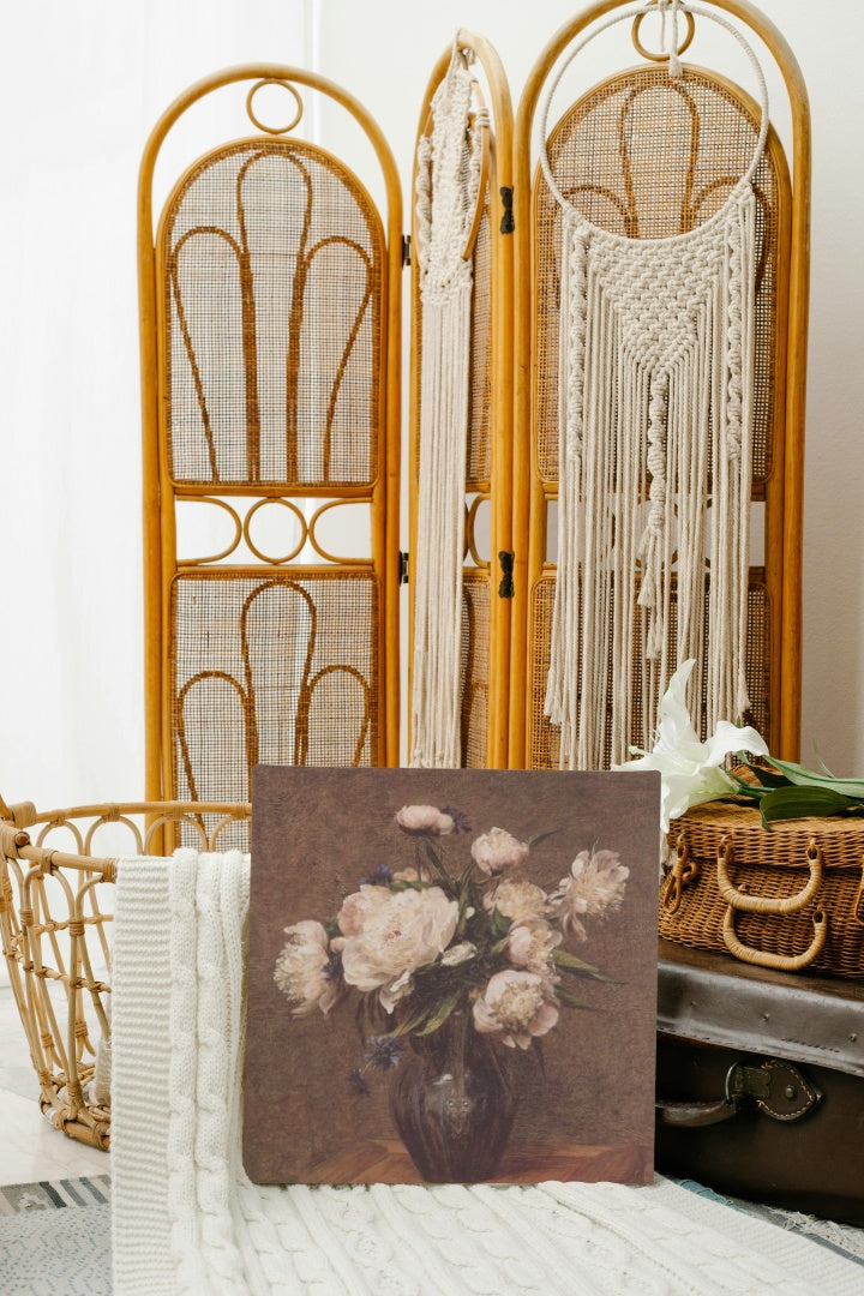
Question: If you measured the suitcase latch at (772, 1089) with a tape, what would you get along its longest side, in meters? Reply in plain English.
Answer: It measures roughly 0.09 metres.

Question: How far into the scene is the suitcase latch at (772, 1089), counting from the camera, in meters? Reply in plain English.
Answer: It's about 1.86 metres away.

